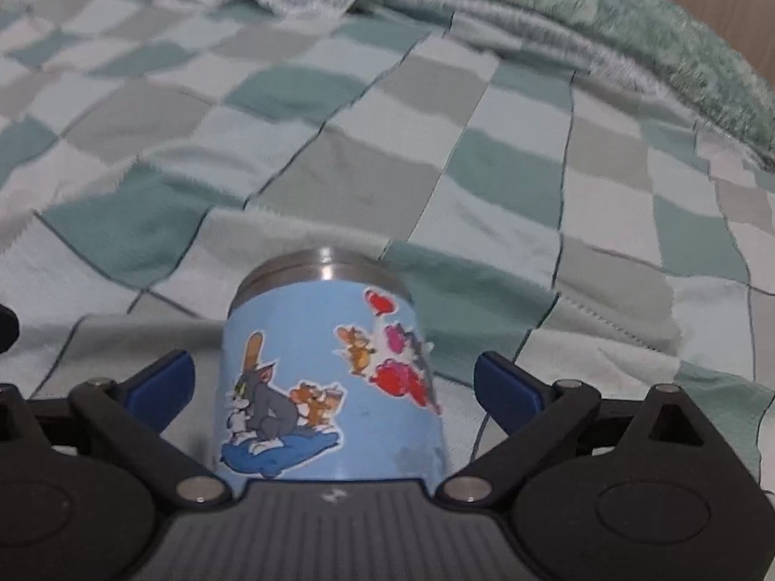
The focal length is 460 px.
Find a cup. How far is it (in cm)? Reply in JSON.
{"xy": [329, 376], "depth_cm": 13.0}
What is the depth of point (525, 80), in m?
0.489
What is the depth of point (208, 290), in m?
0.229
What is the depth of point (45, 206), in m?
0.256
